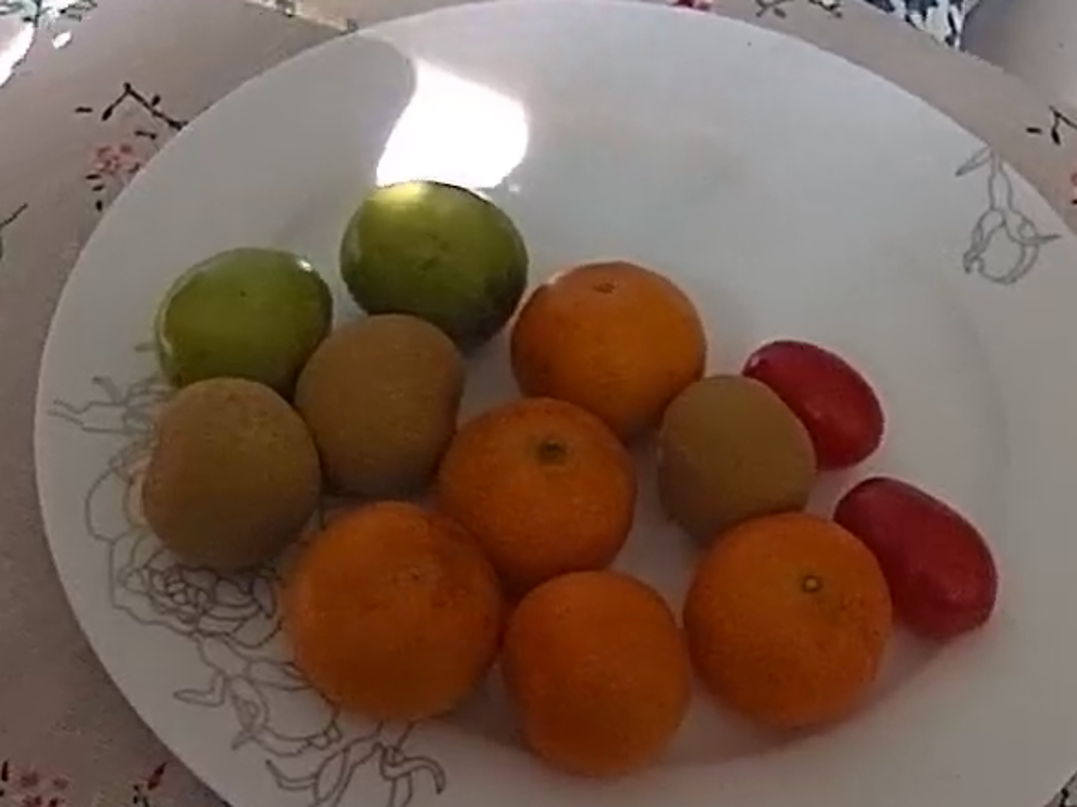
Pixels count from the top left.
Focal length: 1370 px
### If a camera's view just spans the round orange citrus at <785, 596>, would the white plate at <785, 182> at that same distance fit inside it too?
no

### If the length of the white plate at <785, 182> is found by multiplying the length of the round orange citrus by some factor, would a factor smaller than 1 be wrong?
yes

